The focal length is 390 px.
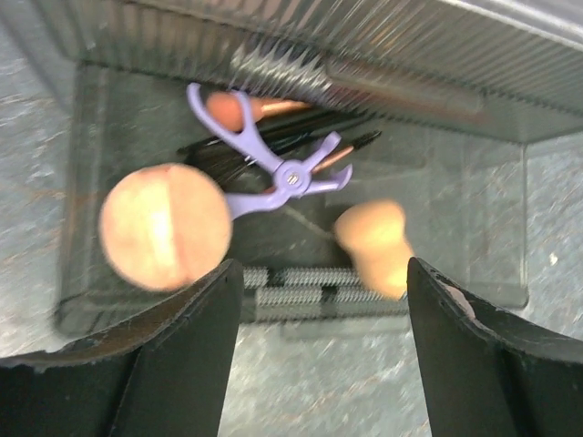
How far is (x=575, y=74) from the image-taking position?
123 mm

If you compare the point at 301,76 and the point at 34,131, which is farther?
the point at 34,131

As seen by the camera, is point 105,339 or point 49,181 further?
point 49,181

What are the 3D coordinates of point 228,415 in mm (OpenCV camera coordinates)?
(-34, 107, 217)

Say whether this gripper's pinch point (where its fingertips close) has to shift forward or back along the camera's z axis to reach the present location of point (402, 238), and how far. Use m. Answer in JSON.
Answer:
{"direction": "forward", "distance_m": 0.059}

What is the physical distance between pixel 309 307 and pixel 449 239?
0.376ft

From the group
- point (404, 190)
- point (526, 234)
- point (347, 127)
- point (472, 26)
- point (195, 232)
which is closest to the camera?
point (472, 26)

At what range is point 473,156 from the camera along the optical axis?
0.28 m

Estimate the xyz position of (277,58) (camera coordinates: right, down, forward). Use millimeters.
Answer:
(-5, -55, 137)

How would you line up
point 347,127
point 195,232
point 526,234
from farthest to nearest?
point 526,234 > point 347,127 > point 195,232

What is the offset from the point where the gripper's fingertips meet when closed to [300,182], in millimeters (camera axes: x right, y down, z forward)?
(-7, -38, 58)

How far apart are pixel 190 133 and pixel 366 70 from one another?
0.377 feet

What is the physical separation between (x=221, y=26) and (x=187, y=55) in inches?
1.01

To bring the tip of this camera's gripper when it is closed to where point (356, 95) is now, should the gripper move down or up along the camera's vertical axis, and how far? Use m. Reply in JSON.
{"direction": "up", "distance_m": 0.071}

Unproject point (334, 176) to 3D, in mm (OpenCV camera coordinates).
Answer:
(24, -23, 217)

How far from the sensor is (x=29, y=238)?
193 mm

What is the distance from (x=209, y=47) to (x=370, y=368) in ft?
0.67

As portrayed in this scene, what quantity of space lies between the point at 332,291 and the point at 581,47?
17.5 centimetres

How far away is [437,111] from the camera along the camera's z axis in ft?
0.53

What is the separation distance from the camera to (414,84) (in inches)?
5.50

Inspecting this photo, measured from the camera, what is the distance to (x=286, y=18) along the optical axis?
110 mm

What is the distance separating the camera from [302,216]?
23.5cm

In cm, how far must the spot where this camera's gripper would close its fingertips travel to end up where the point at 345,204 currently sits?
10.2

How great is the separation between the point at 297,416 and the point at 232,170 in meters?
0.15

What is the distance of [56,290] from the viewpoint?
0.20 m

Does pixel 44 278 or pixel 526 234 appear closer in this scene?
pixel 44 278

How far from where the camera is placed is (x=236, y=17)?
11.3 centimetres
